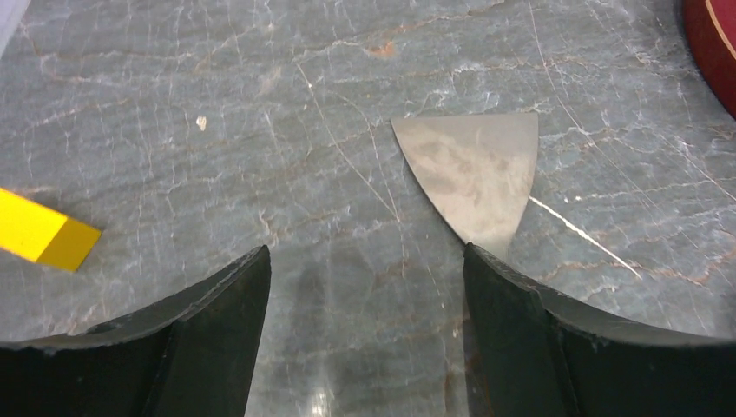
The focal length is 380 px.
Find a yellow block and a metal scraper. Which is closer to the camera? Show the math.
Yellow block: pixel (43, 235), depth ~ 18.3 cm
Metal scraper: pixel (473, 169), depth ~ 21.5 cm
Compare the depths: 18.3 < 21.5
Closer to the camera: yellow block
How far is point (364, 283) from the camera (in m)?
0.20
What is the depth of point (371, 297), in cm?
19.2
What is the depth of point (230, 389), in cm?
10.5
